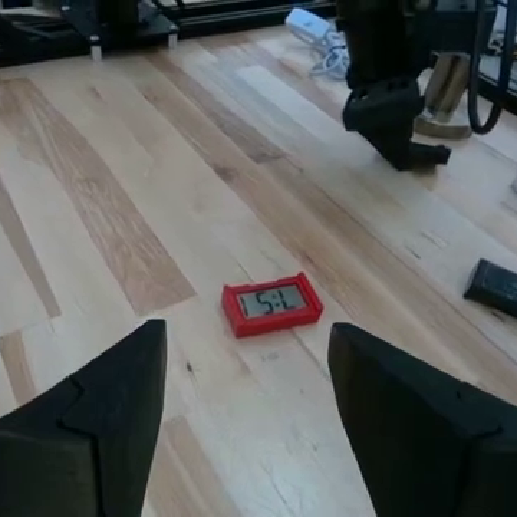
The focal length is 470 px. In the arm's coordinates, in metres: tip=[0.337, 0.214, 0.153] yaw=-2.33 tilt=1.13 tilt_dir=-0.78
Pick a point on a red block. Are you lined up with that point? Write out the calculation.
Red block: at (270, 305)
Going straight down, the gripper lands: below the picture
Offset right in the picture ≈ 0.039 m
Offset up in the picture ≈ 0.135 m
Picture right, in the arm's axes = (cos(yaw), sin(yaw)) = (cos(-2.33), sin(-2.33)) = (-0.688, -0.725)
Picture up, in the arm's axes = (-sin(yaw), cos(yaw)) = (0.725, -0.688)
Move = offset right × picture right + offset up × picture up = 0.039 × (-0.688, -0.725) + 0.135 × (0.725, -0.688) = (0.071, -0.121) m
New position = tip + move = (0.337, 0.214) + (0.071, -0.121) = (0.408, 0.093) m
Distance to move = √(0.071² + (-0.121)²) = 0.140 m
Lined up (within 0.02 m)? 0.140 ≥ 0.02, so no
